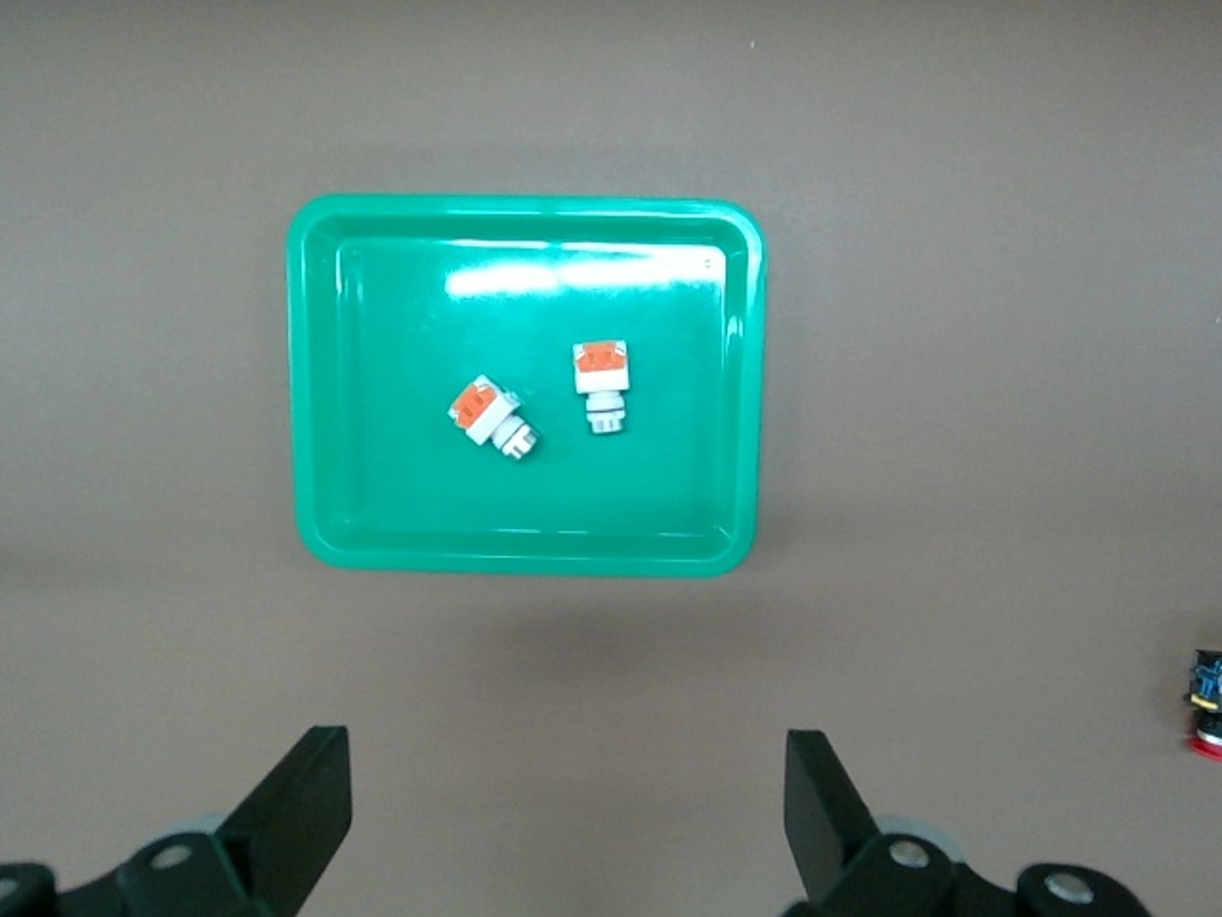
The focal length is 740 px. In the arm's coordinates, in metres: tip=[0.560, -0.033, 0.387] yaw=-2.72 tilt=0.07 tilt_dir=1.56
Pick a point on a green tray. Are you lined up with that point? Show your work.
Green tray: at (417, 295)
Spot straight below the gripper: (619, 468)
Error right in the image: about -0.146 m
Error up in the image: about 0.130 m
Image right, in the arm's axes = (cos(yaw), sin(yaw)) = (cos(-2.72), sin(-2.72)) = (-0.912, -0.409)
Image up, in the arm's axes = (-sin(yaw), cos(yaw)) = (0.409, -0.912)
Move = error right * image right + error up * image up = -0.146 * (-0.912, -0.409) + 0.130 * (0.409, -0.912) = (0.186, -0.059) m
New position = tip + move = (0.560, -0.033) + (0.186, -0.059) = (0.746, -0.092) m
Length of the move = sqrt(0.186^2 + (-0.059)^2) = 0.195 m
Lined up (within 0.02 m)? 0.195 >= 0.02, so no
